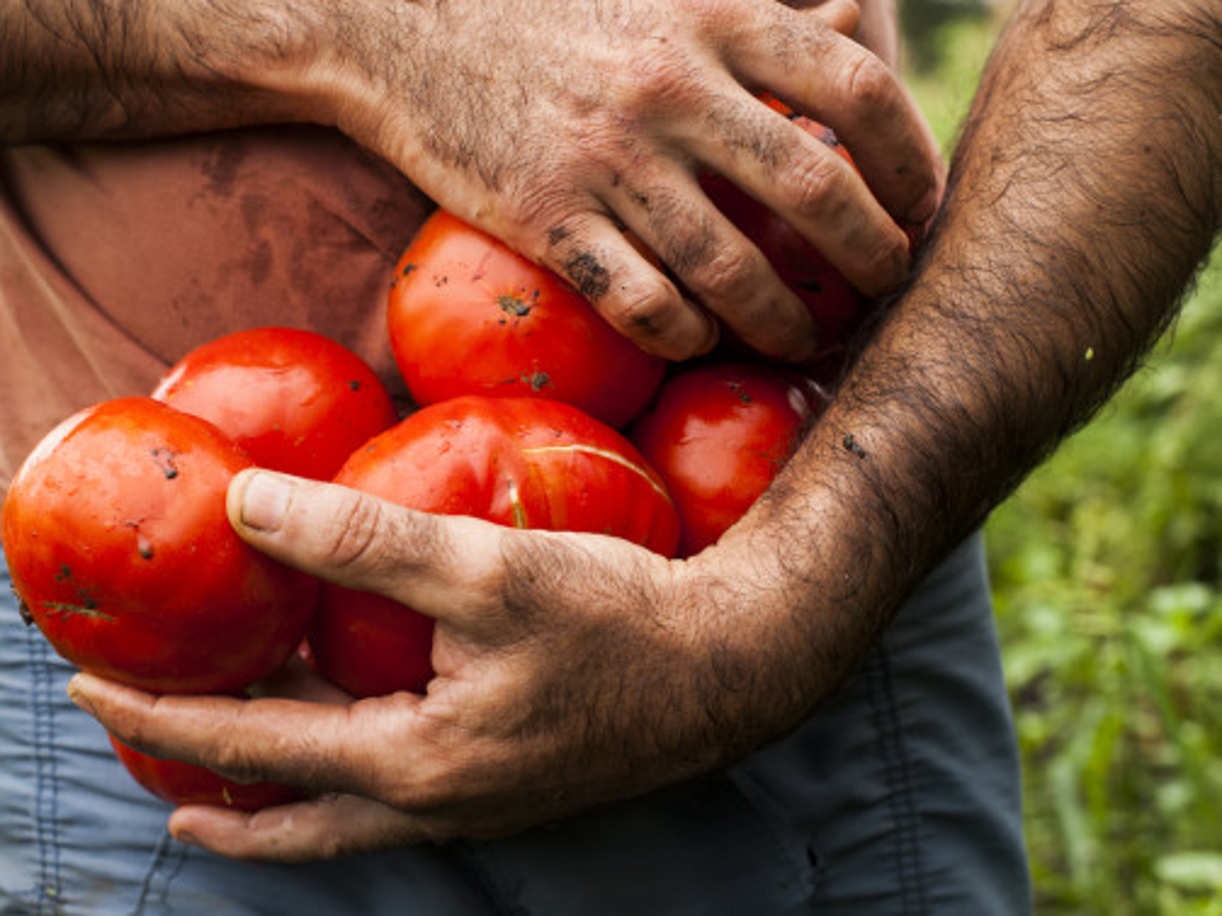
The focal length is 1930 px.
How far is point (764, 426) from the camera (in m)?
0.514
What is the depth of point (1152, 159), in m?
0.529
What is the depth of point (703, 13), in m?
0.502
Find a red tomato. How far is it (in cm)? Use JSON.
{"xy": [494, 489], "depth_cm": 47.5}
